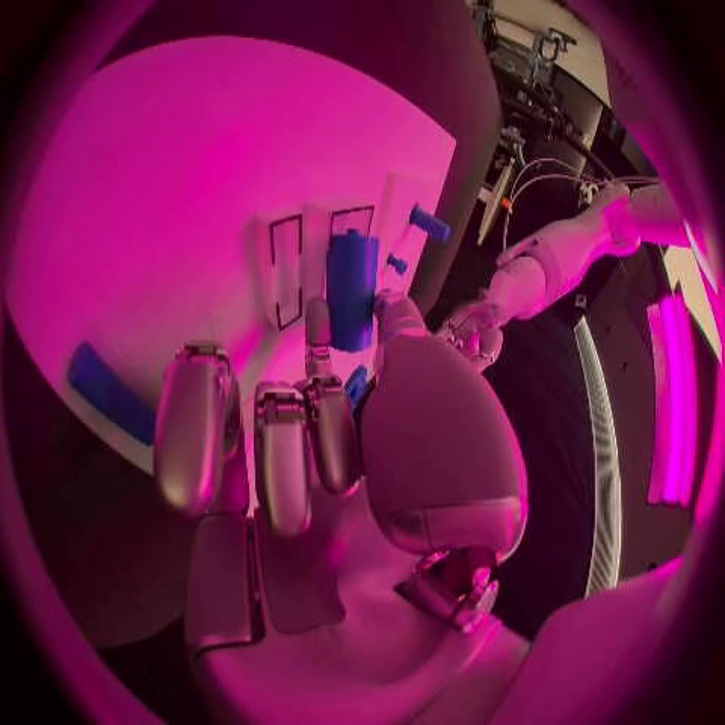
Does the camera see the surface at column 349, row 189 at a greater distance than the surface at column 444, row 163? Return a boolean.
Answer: False
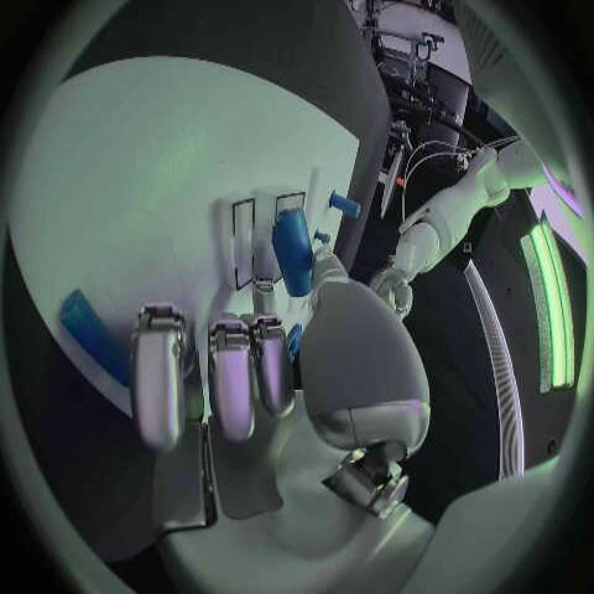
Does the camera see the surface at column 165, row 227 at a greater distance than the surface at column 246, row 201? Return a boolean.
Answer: False
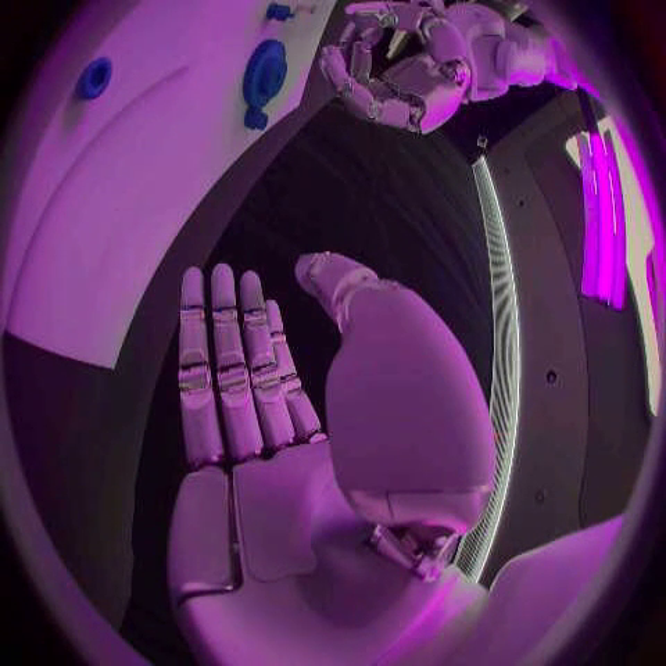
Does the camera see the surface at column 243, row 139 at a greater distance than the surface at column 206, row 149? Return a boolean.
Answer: True
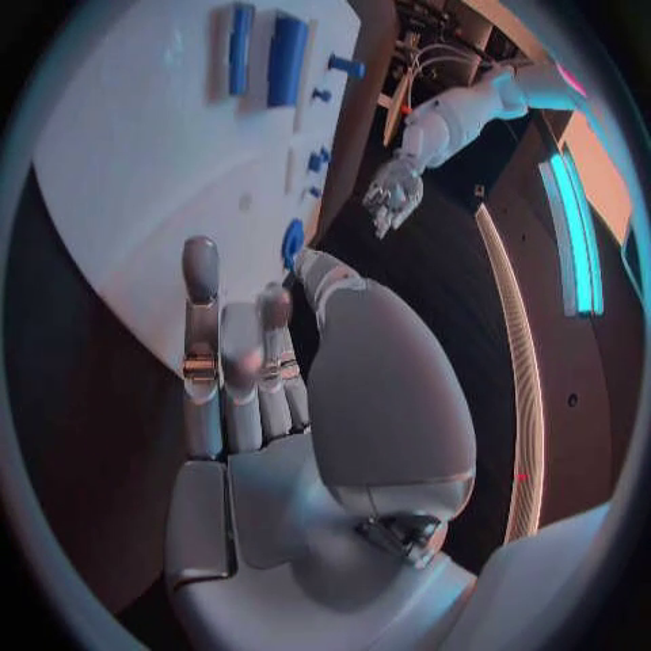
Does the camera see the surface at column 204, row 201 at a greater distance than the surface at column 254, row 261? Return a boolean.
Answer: False
